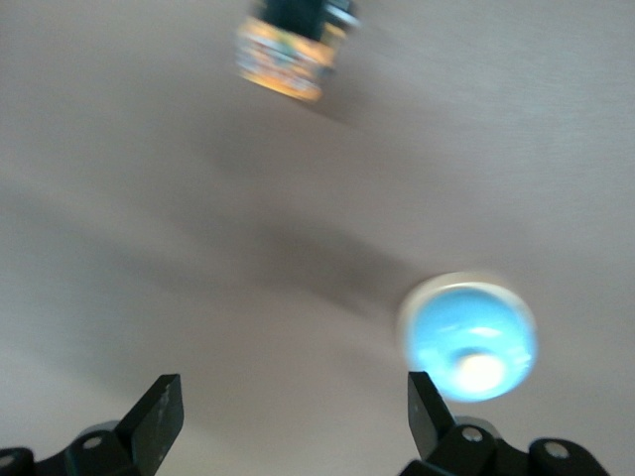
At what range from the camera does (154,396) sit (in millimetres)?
128

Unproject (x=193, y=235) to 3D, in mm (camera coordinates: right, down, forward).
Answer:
(-71, -2, 216)

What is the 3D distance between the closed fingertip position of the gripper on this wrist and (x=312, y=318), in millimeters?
59

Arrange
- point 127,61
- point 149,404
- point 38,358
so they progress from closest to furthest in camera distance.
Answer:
point 149,404 < point 127,61 < point 38,358

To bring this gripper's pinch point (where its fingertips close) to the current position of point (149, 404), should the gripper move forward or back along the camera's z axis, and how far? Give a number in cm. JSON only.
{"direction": "back", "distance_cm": 4.0}

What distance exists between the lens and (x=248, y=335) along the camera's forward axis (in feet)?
0.762

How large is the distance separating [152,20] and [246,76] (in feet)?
0.172

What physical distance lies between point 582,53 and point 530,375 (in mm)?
160

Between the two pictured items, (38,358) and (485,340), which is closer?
(485,340)

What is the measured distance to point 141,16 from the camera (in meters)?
0.182

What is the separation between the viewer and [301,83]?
0.164m

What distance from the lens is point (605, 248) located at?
0.180 m

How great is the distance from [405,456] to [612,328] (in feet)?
0.463

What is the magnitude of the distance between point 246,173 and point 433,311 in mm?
115

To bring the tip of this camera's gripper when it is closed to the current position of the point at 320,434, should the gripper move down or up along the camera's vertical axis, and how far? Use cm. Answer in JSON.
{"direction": "down", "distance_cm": 6.7}

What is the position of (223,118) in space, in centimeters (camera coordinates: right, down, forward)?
(-4.8, -6.0, 19.1)

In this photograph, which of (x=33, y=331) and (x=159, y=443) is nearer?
(x=159, y=443)

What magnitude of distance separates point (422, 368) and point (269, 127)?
0.137m

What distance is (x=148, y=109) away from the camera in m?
0.196

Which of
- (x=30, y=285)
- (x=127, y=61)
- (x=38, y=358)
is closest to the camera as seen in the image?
(x=127, y=61)

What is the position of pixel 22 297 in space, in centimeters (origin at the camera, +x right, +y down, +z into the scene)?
(-19.9, 3.8, 25.4)

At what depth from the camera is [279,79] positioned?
157mm

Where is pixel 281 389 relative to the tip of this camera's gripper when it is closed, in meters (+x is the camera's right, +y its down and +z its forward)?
(-0.013, 0.035, 0.078)

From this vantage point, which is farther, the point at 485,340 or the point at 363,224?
the point at 363,224

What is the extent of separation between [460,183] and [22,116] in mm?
237

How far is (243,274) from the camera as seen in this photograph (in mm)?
219

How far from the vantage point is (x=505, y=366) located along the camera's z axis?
6.75 inches
